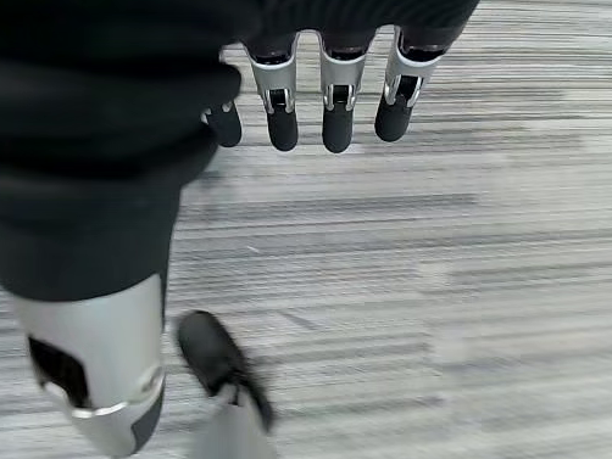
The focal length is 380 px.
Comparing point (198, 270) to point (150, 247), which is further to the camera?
point (198, 270)

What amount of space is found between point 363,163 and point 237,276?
0.834 ft

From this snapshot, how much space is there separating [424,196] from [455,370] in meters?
0.246

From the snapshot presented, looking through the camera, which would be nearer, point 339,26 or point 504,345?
point 339,26

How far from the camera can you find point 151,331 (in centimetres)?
8.2

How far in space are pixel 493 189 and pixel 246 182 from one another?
37.1 cm

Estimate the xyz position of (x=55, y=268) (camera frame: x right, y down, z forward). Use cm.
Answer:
(-3.8, 0.6, 5.8)

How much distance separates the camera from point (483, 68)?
2.170 feet

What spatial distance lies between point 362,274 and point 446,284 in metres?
0.117

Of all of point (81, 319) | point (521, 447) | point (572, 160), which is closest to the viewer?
point (81, 319)

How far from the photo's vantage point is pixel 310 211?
546 mm

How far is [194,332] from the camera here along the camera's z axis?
0.463 meters

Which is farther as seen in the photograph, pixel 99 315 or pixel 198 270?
pixel 198 270

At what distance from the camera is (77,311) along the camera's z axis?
0.212 ft

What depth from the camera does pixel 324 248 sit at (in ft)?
1.732

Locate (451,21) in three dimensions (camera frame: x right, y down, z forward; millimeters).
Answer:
(34, -48, 89)

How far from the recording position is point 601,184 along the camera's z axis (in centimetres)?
59.7

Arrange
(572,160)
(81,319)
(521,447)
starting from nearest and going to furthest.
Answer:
(81,319) < (521,447) < (572,160)

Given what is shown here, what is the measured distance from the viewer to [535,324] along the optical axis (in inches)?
20.25

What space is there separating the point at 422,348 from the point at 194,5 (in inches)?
19.93

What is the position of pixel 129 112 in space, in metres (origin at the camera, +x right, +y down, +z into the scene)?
(-0.023, -0.015, 0.051)

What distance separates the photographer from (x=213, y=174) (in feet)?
1.813

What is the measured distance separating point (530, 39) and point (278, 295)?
64.7 centimetres
